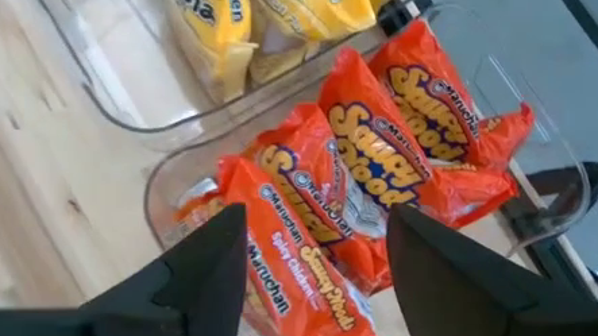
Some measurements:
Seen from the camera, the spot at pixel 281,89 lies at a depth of 362 millimeters.
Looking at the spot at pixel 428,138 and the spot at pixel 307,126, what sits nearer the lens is the spot at pixel 307,126.
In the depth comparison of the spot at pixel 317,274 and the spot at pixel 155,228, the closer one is the spot at pixel 317,274.
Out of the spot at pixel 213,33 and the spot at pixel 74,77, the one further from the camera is the spot at pixel 74,77.
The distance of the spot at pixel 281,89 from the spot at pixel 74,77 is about 162 millimeters.
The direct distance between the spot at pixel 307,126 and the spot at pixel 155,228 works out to 151 millimeters.
